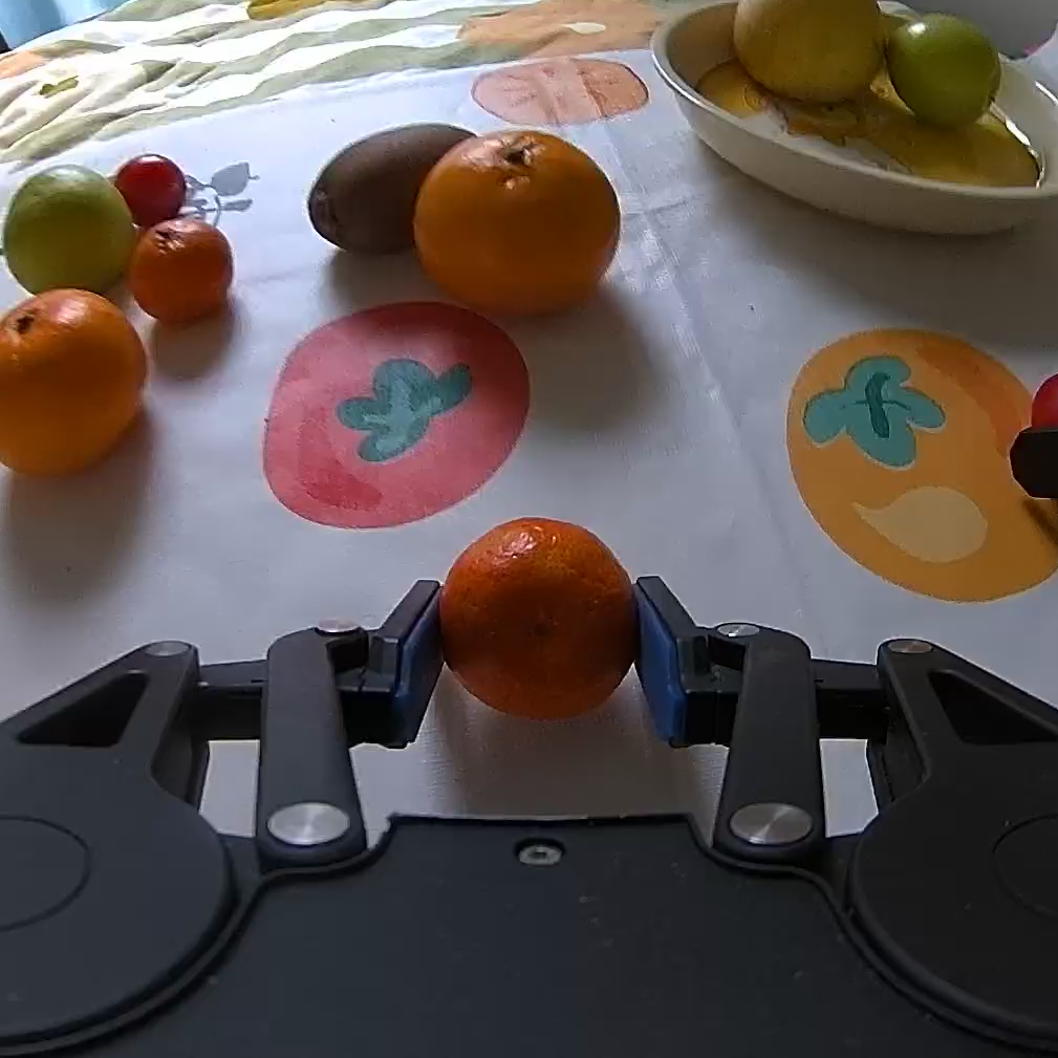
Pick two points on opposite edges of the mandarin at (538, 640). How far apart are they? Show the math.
Actual size ≈ 3.7 cm
Endpoints: (538, 518), (538, 719)
Size in pixels = 719 - 518 = 201 px
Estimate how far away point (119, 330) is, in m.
0.202
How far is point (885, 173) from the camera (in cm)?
22.9
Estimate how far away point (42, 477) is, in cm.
20.4
